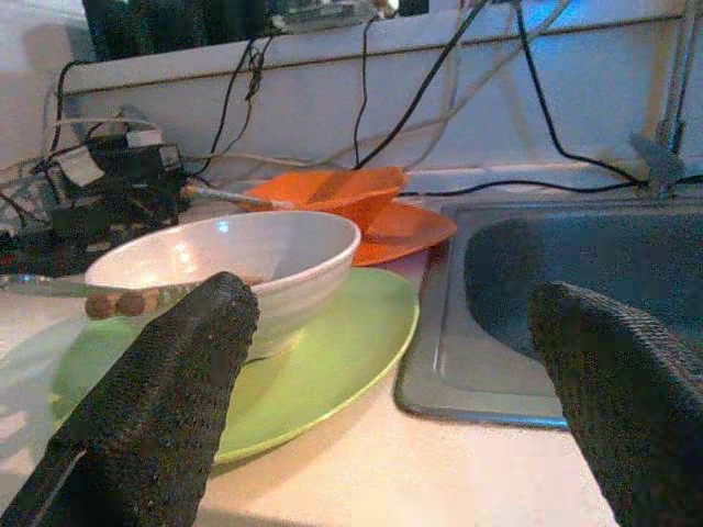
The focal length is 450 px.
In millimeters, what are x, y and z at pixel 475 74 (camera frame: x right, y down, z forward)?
(148, -236, 548)

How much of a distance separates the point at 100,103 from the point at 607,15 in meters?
0.745

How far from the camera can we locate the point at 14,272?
46.3 cm

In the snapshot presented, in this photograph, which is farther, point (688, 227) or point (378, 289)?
point (688, 227)

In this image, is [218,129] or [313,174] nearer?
[313,174]

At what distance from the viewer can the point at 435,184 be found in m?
0.622

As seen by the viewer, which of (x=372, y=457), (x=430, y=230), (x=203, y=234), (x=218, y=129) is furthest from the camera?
(x=218, y=129)

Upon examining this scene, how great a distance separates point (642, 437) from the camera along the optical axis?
0.218ft

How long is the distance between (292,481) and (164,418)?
14.9cm

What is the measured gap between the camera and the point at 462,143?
0.597m

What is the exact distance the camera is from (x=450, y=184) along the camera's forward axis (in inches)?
24.29

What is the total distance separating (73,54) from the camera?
2.465ft

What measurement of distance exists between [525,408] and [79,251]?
47.1 centimetres

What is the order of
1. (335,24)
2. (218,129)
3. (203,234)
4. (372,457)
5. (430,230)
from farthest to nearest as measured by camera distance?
(218,129) > (335,24) > (430,230) > (203,234) > (372,457)

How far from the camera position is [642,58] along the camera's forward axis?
1.651 ft

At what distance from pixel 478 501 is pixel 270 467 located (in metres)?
0.091

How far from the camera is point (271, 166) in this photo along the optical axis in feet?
2.200

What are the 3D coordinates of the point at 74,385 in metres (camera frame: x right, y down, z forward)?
(-0.163, 0.070, 0.254)

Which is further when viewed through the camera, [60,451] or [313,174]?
[313,174]

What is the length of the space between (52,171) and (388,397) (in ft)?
2.169

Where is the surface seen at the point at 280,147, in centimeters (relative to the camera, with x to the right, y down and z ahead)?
(-11.2, -17.3, 65.9)

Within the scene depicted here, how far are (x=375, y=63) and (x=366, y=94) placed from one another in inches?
1.61

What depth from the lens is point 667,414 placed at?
62mm
